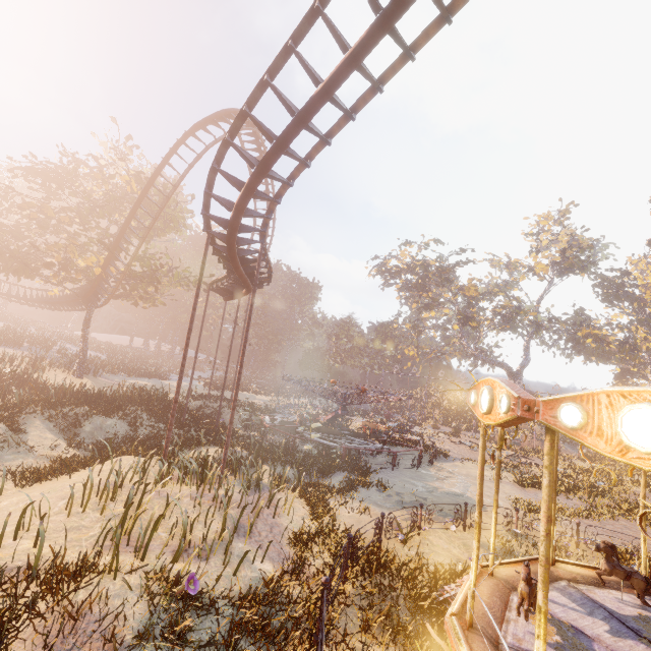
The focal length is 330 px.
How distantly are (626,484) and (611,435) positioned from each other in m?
27.2

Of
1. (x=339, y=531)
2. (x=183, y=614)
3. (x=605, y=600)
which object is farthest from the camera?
(x=339, y=531)

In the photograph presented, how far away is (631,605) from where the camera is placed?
6391 millimetres

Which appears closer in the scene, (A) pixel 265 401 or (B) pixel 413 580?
(B) pixel 413 580

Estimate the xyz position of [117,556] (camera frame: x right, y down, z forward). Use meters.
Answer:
(-3.69, 4.11, 5.78)

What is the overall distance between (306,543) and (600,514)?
1535 centimetres

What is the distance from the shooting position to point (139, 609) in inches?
211

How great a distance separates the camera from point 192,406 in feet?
86.9

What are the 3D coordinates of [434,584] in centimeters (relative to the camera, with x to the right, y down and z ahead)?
(276, 652, 820)

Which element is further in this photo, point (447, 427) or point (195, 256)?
point (195, 256)

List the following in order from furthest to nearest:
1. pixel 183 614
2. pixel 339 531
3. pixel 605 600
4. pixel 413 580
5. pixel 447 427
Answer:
1. pixel 447 427
2. pixel 339 531
3. pixel 413 580
4. pixel 605 600
5. pixel 183 614

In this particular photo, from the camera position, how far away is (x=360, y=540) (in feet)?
31.9

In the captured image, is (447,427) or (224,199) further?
(447,427)

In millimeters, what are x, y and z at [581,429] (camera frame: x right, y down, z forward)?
(2435, 992, 3098)

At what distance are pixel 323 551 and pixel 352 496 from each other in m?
4.52

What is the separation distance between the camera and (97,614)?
5.02m

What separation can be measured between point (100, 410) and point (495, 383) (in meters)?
19.4

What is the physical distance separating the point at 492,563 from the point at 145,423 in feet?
60.0

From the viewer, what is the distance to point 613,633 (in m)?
5.55

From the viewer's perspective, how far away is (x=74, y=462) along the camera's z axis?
12148 millimetres

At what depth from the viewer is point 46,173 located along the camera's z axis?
24.3 metres

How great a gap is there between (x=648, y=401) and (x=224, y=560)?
841 cm

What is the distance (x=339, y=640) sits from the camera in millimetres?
6480
